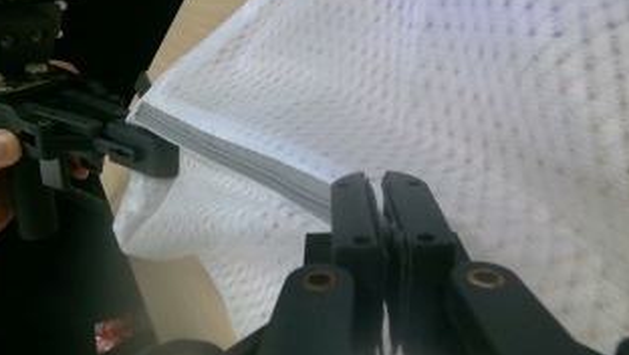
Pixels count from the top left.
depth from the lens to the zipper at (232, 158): 7.5 in
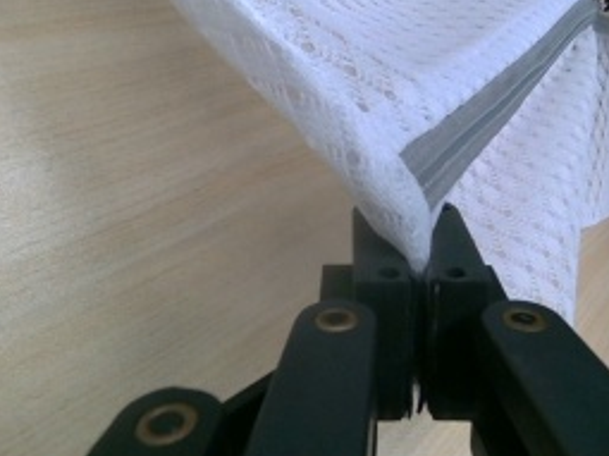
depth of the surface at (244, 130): 5.8 in
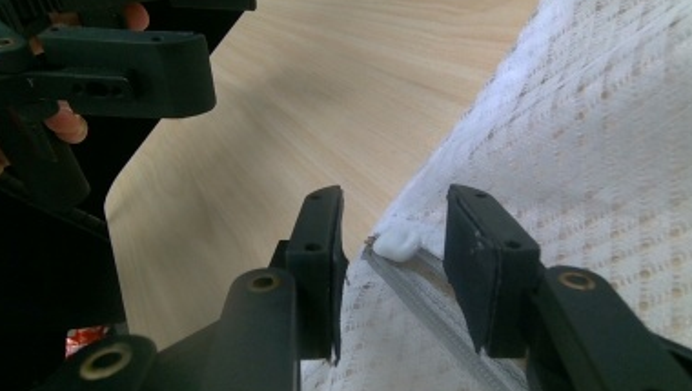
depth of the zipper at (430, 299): 4.8 in
